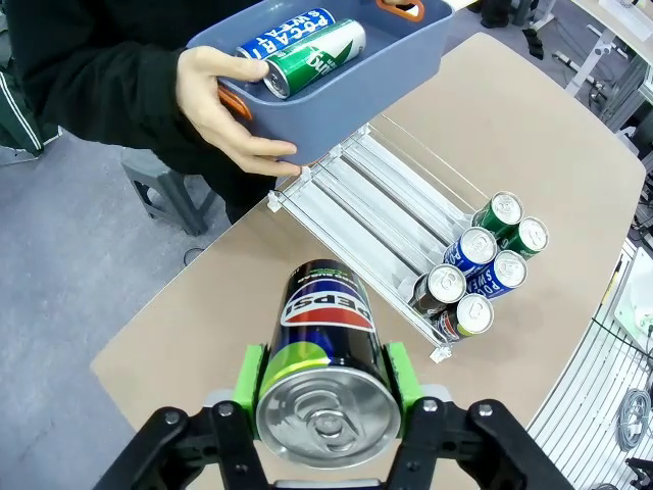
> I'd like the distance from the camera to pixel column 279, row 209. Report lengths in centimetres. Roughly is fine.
62
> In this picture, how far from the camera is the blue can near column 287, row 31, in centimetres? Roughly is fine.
39
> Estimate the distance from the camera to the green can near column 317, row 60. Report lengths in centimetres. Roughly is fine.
38
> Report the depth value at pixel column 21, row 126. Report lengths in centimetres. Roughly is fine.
131
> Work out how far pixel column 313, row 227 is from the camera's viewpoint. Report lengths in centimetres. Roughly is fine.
60
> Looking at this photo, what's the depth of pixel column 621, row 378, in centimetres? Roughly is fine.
64
